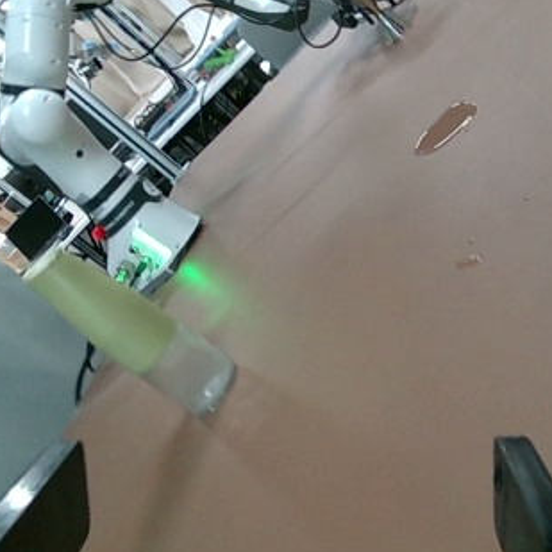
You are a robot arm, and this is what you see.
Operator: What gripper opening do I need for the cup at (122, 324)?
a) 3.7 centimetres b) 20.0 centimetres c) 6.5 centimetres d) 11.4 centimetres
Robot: c)
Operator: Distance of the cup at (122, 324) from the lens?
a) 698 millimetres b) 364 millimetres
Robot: a)
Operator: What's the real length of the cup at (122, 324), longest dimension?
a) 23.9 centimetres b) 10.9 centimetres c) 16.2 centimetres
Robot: a)
